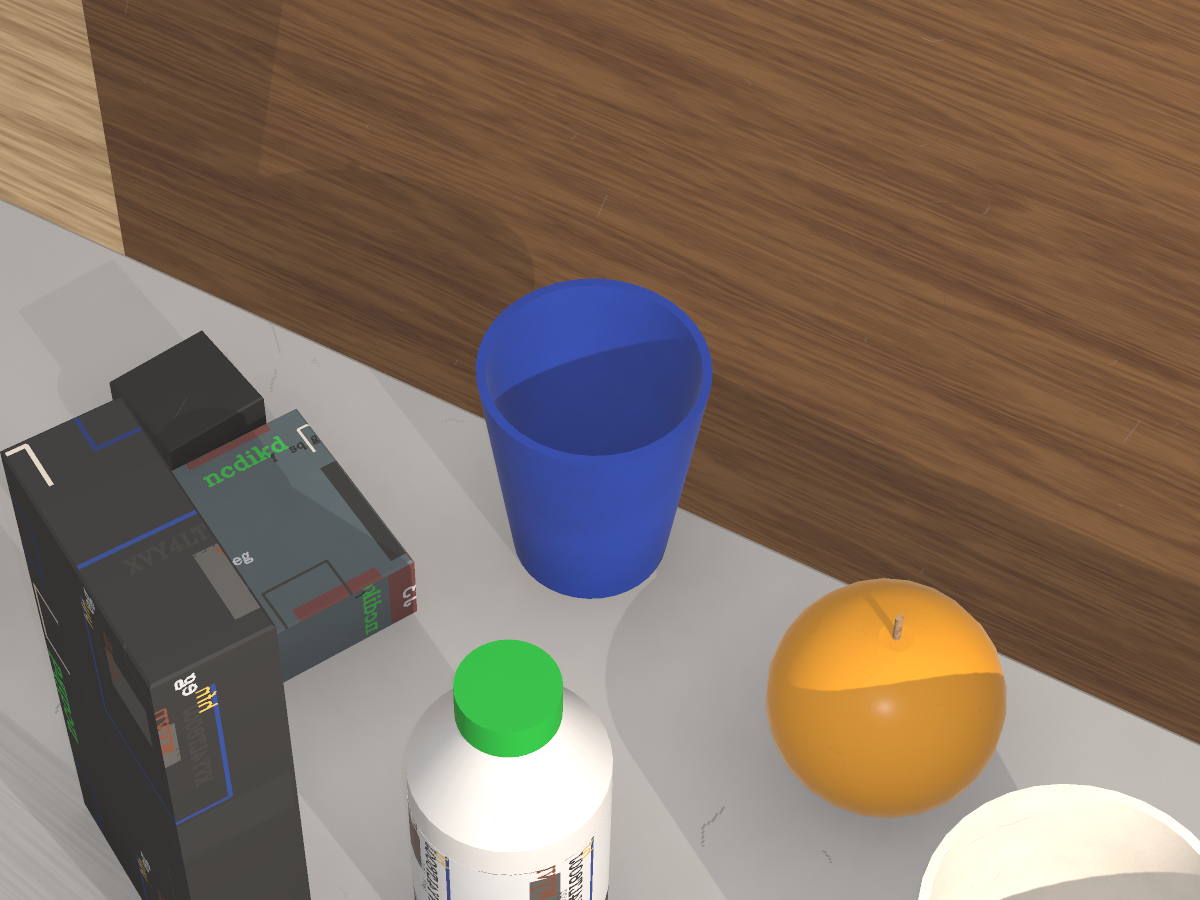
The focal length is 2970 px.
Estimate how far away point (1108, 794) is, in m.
0.816
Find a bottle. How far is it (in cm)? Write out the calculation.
Location: (509, 784)
Edge pixels: (406, 769), (612, 769)
Span in the image = 612 - 406 = 206 px
Actual span: about 5.8 cm
Distance from the camera = focal length * actual span / span in the image = 2970 * 5.8 / 206 = 83.6 cm
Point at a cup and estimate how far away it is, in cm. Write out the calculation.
Location: (592, 402)
Edge pixels: (573, 280), (642, 581)
Span in the image = sqrt((642 - 573)^2 + (581 - 280)^2) = 309 px
Actual span: about 10.5 cm
Distance from the camera = focal length * actual span / span in the image = 2970 * 10.5 / 309 = 100.9 cm
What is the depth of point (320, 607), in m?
0.943
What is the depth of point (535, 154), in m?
1.309
